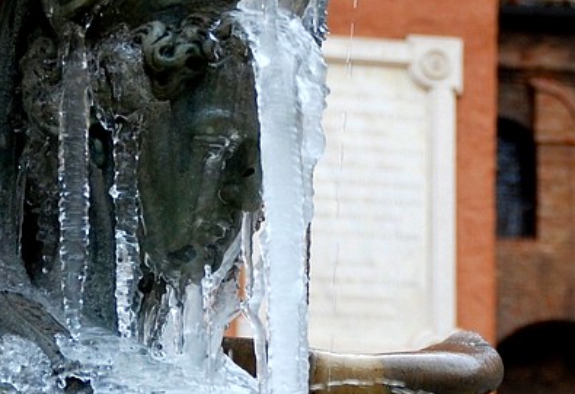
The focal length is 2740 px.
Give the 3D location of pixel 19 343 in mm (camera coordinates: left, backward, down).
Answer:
(316, -3226, 173)

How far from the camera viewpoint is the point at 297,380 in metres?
3.41

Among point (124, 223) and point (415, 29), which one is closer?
point (124, 223)

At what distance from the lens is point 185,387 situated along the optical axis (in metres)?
3.30

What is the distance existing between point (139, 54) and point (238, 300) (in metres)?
0.40

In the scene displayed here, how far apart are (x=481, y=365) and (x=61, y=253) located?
3.24ft

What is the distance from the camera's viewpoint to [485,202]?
20.5 m

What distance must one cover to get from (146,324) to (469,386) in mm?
821

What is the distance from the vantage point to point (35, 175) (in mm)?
3391

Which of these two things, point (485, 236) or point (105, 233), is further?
point (485, 236)

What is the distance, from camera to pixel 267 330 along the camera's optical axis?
11.3ft

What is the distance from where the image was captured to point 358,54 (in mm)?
20005

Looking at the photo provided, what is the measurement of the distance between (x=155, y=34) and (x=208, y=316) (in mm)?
407

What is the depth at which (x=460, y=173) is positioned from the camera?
20.4 meters

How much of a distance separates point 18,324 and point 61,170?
22cm

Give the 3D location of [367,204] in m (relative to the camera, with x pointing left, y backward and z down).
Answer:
(-0.57, -19.49, 0.05)

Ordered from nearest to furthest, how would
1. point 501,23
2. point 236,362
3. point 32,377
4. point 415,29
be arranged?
point 32,377, point 236,362, point 415,29, point 501,23

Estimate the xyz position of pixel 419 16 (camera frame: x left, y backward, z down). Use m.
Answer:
(-0.99, -20.53, -1.35)

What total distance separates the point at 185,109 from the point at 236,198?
126 mm

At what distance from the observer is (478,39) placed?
20.8 metres

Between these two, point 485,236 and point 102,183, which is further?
point 485,236

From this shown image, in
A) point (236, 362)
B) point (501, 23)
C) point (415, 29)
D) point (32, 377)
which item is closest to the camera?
point (32, 377)

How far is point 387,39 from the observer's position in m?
20.4
